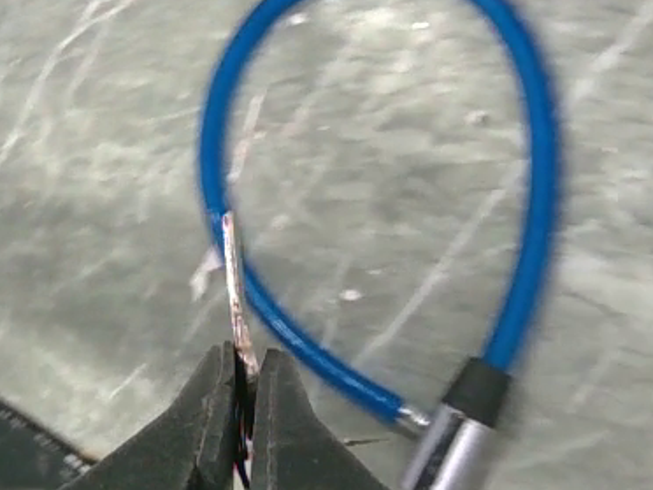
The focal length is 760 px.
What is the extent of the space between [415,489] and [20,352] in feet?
0.89

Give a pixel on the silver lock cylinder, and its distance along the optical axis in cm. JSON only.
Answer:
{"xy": [448, 448], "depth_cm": 29.4}

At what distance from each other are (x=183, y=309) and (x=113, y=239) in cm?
6.7

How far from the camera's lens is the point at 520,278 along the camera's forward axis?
0.30 meters

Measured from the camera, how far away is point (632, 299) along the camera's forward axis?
292 millimetres

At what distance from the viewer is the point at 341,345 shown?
0.35 meters

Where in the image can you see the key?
[232,290]

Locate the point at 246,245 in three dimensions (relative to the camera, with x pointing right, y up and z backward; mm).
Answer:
(-41, 0, -381)

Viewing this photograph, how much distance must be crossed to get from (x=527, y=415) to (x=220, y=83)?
0.22 m

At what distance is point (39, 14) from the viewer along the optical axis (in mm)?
485

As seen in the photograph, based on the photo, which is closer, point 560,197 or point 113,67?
point 560,197

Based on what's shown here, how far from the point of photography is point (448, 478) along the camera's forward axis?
293 millimetres

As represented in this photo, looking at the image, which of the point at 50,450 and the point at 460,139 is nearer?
the point at 460,139

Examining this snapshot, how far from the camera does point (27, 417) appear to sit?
1.456 ft

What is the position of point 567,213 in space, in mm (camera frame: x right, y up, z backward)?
(95, 12, -308)

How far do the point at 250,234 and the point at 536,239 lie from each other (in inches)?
5.64

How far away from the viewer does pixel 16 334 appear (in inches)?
17.93

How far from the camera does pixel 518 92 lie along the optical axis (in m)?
0.33

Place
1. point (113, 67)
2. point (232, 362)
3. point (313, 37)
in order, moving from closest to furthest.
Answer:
point (232, 362)
point (313, 37)
point (113, 67)
